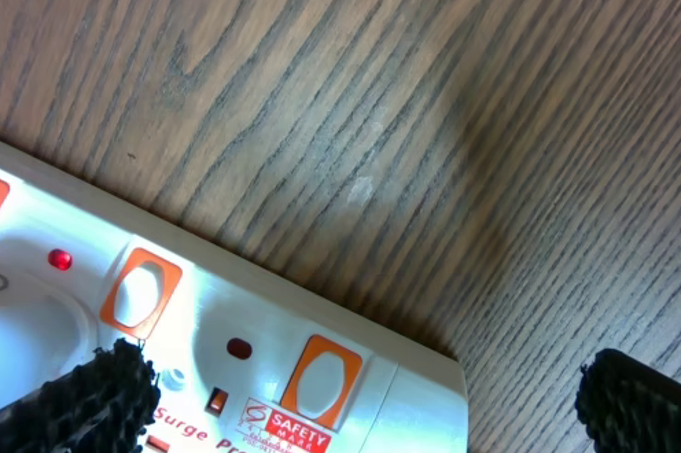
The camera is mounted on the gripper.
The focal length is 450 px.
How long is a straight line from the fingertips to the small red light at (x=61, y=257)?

~90 mm

